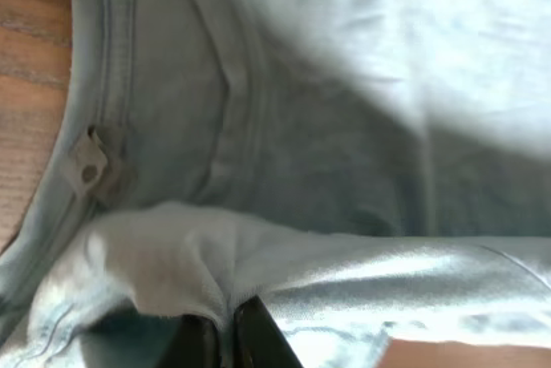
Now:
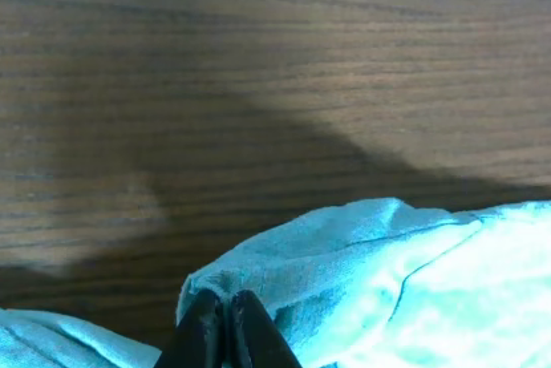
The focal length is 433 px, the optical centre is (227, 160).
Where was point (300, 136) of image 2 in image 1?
out of view
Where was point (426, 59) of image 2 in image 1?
out of view
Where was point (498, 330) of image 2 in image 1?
out of view
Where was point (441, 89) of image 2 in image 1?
out of view
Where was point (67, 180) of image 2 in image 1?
out of view
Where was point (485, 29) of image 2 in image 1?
out of view
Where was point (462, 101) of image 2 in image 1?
out of view
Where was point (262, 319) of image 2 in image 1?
on the gripper
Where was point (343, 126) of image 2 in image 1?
out of view
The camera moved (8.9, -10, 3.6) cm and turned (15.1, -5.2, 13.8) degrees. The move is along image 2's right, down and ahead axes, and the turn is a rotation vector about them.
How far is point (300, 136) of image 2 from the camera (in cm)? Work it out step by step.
Match in image 1: out of view, so can't triangulate
Depth by eye ≈ 17.0 cm
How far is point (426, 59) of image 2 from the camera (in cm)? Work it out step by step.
Match in image 1: out of view, so can't triangulate
Depth by eye ≈ 18.6 cm
